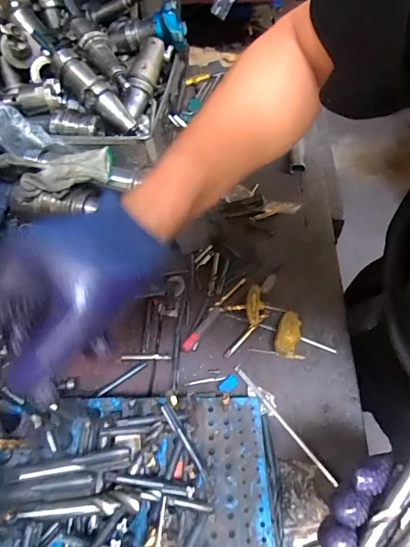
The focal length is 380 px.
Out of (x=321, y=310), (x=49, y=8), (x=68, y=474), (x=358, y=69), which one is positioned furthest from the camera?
(x=49, y=8)

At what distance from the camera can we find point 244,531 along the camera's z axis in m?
0.378

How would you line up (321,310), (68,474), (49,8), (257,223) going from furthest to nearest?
(49,8) → (257,223) → (321,310) → (68,474)

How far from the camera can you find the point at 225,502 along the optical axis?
15.11 inches

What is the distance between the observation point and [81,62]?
1.886 ft

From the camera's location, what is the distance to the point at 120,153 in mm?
588

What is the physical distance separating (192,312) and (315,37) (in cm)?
33.9

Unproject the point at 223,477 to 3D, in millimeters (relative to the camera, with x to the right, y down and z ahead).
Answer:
(19, 194, 392)

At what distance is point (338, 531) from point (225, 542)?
0.524ft

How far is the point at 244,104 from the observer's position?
0.294 meters

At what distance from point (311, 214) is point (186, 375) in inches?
11.63

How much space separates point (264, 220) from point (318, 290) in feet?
0.435

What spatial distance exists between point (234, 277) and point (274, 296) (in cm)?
6.0

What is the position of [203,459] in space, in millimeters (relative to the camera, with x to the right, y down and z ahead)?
(-1, 180, 397)

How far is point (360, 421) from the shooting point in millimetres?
430

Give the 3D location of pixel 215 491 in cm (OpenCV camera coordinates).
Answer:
(1.1, 20.3, 38.5)

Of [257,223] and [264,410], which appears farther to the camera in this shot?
[257,223]

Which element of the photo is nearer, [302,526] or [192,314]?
[302,526]

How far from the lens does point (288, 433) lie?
43.1 centimetres

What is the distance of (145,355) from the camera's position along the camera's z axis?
0.473m

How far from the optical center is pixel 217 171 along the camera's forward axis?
0.272 metres

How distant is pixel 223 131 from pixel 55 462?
0.324m

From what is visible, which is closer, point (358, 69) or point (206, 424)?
point (358, 69)
